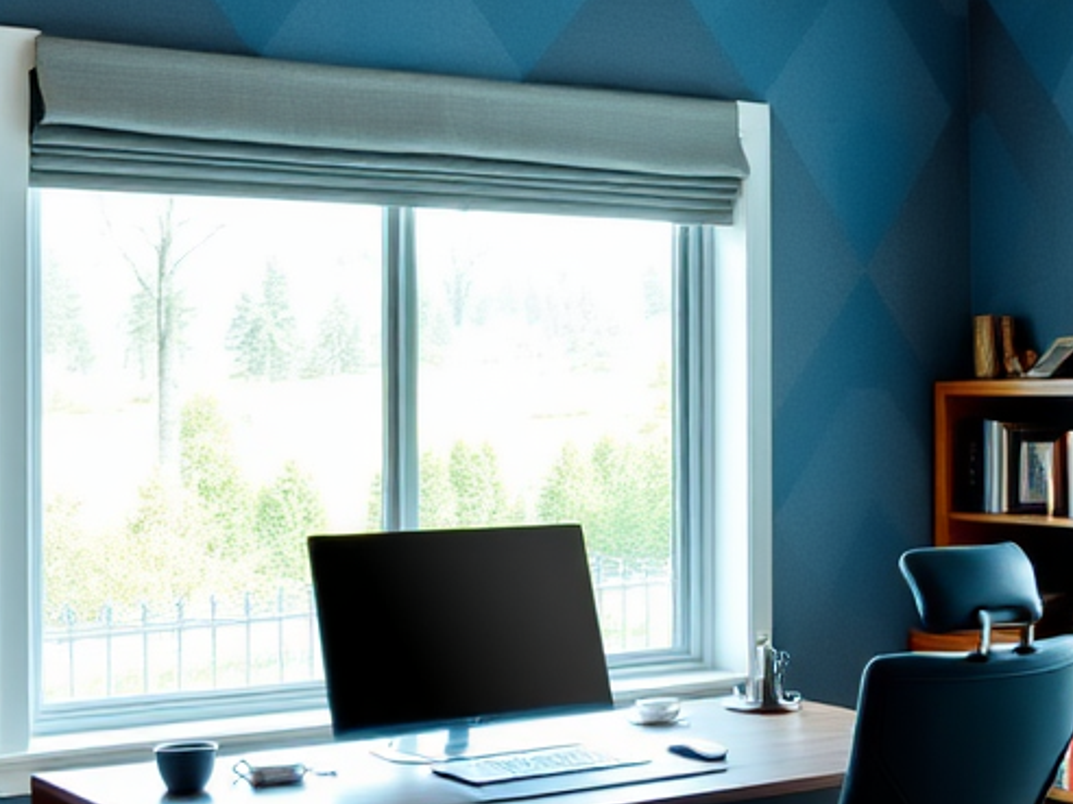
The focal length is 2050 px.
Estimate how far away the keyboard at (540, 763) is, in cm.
327.0
